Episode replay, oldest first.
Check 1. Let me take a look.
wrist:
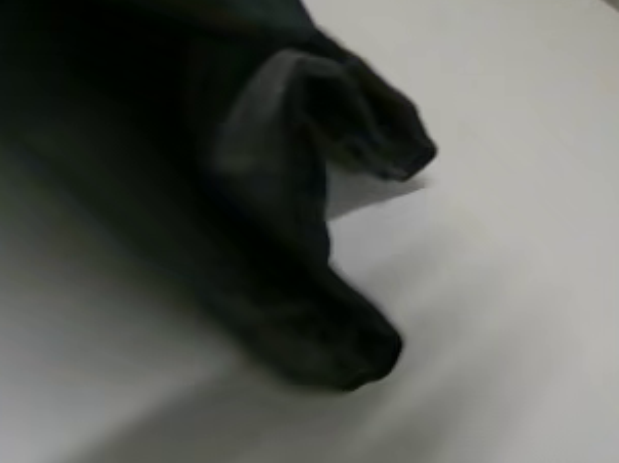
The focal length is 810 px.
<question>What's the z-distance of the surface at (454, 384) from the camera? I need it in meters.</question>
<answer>That's 0.291m.</answer>
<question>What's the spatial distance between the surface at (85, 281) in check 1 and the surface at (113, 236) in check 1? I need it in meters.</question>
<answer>0.022m or so.</answer>
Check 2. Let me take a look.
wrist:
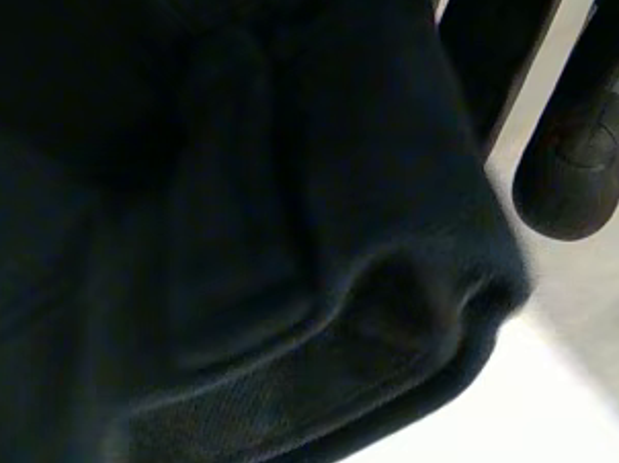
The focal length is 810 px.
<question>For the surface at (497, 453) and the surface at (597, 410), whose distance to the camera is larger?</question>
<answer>The surface at (597, 410) lies farther out.</answer>
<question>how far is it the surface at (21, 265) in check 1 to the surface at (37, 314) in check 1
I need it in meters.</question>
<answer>Just about 0.019m.</answer>
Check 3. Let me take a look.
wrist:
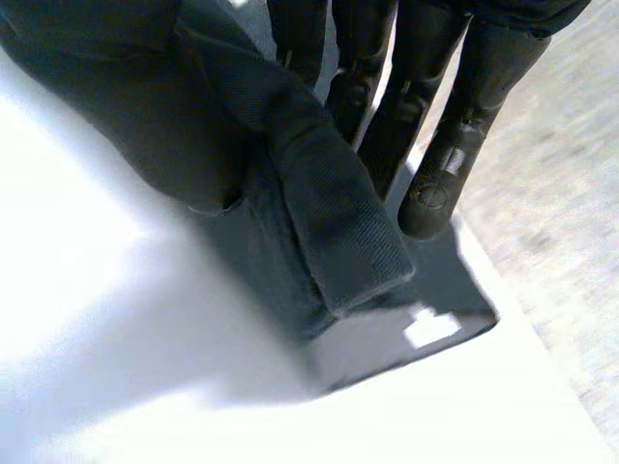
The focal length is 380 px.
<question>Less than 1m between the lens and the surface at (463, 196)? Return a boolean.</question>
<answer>True</answer>
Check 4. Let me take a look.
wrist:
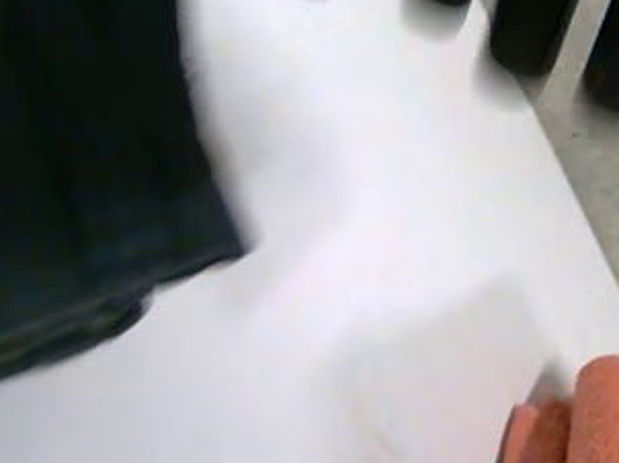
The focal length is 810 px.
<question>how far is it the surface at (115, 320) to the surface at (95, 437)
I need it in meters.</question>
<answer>0.029m or so.</answer>
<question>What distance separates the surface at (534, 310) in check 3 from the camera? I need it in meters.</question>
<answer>Estimated at 0.505m.</answer>
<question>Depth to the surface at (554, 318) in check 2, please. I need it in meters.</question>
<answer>Somewhere near 0.633m.</answer>
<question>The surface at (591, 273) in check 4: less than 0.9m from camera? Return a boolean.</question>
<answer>True</answer>
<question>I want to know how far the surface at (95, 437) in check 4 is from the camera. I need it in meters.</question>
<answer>0.180m from the camera.</answer>
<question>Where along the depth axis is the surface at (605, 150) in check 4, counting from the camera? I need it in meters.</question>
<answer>About 0.570m.</answer>
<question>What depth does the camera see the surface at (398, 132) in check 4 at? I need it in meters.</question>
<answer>I'd estimate 0.366m.</answer>
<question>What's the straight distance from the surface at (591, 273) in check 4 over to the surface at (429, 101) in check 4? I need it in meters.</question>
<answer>Close to 0.215m.</answer>
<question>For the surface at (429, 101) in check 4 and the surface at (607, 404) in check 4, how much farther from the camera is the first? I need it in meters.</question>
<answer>Looks like 0.087m.</answer>
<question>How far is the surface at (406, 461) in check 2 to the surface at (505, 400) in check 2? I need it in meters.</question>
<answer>I'd say 0.130m.</answer>
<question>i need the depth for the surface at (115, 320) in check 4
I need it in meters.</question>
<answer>Close to 0.196m.</answer>
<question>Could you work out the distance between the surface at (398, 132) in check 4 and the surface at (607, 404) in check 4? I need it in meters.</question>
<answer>Looks like 0.146m.</answer>
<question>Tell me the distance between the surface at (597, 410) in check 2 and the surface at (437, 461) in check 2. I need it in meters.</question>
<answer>About 0.217m, straight-line.</answer>
